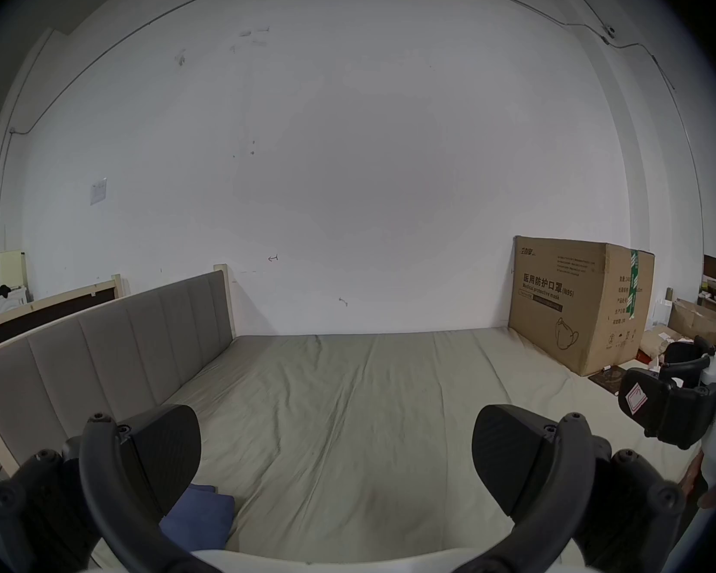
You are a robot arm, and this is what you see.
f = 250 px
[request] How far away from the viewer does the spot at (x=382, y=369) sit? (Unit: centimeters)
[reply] From the lens, the spot at (x=382, y=369) is about 84.5 centimeters away.
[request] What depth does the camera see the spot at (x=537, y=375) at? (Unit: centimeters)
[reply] The distance between the lens and the spot at (x=537, y=375) is 70.4 centimeters.
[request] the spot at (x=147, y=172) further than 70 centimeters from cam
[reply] Yep.
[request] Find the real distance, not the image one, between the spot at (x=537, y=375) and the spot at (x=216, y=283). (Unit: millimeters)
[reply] The straight-line distance between the spot at (x=537, y=375) and the spot at (x=216, y=283) is 1369 millimeters.
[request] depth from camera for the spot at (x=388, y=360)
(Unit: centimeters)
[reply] The z-distance from the camera to the spot at (x=388, y=360) is 91.0 centimeters.
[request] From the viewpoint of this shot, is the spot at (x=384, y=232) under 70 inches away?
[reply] Yep.
